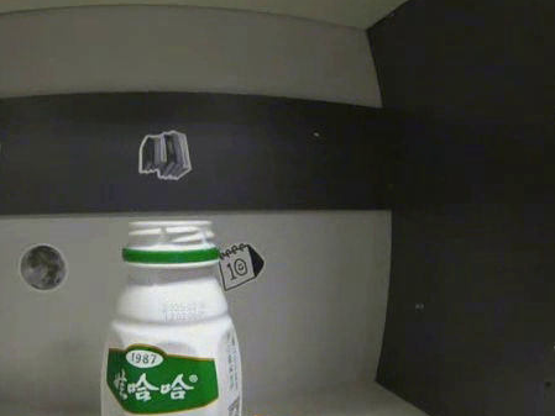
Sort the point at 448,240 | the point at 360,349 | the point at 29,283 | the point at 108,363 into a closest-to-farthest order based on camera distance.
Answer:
the point at 108,363
the point at 29,283
the point at 448,240
the point at 360,349

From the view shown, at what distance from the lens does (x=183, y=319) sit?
0.133 metres

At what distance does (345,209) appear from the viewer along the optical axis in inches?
15.35

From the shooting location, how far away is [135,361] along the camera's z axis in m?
0.125

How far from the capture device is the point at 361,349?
1.300 feet

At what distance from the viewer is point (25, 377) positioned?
0.267 metres

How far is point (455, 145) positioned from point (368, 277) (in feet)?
0.567

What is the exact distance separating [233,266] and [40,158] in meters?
0.199

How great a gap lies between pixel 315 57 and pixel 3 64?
30.8cm

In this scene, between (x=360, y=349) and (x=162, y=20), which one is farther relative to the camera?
(x=360, y=349)

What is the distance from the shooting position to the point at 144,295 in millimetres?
134

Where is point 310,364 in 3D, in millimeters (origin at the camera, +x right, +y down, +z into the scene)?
(43, 175, 372)

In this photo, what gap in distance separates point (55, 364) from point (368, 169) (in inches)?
14.56

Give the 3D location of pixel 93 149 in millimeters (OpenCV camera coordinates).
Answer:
(-151, -58, 302)

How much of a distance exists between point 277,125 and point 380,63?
0.157 meters

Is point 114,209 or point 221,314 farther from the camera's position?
point 114,209

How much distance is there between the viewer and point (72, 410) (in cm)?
28.2

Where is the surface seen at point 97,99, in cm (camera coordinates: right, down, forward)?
(-14.9, -11.1, 30.5)

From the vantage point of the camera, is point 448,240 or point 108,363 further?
point 448,240

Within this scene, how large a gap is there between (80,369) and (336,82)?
1.330 ft

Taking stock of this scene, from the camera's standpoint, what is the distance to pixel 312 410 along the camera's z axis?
13.27 inches

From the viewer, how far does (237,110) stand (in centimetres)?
35.3

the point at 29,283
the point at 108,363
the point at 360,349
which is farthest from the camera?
the point at 360,349
